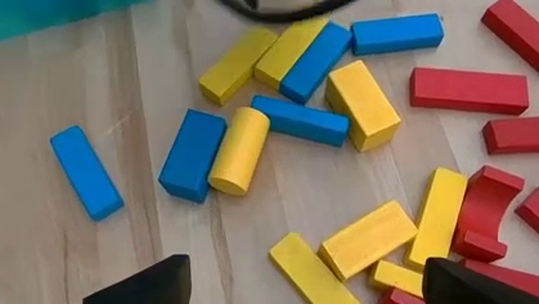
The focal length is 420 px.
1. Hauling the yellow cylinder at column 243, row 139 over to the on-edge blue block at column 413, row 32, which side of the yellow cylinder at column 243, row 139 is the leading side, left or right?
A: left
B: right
B
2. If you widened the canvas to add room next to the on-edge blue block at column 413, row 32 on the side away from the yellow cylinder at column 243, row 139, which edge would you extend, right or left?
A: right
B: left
A
